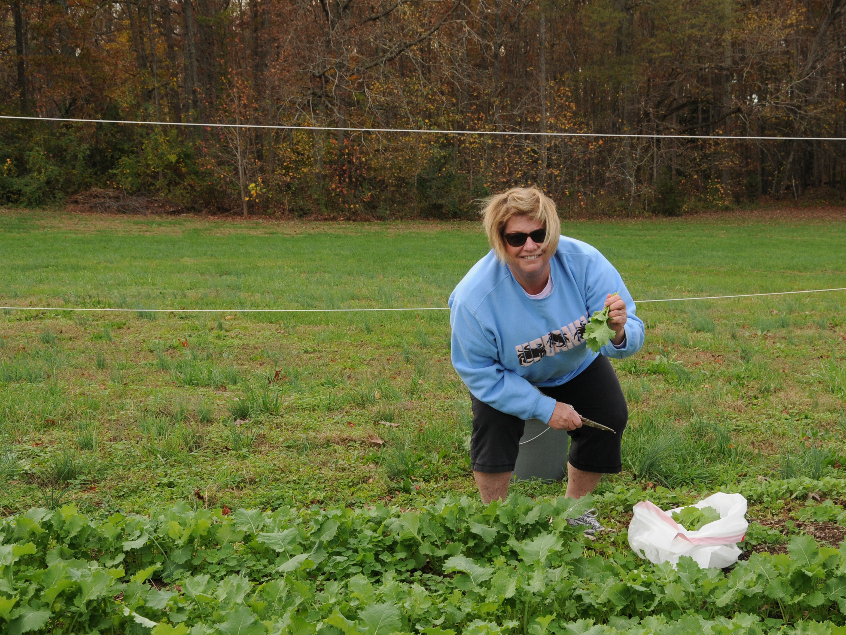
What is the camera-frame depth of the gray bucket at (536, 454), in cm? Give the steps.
Opposite edges: (535, 419), (535, 479)
True span across the view ~ 27.6 cm
Span in the image = 479 - 419 = 60 px
Focal length ~ 820 px
Distance = focal length * true span / span in the image = 820 * 27.6 / 60 = 377.2 cm
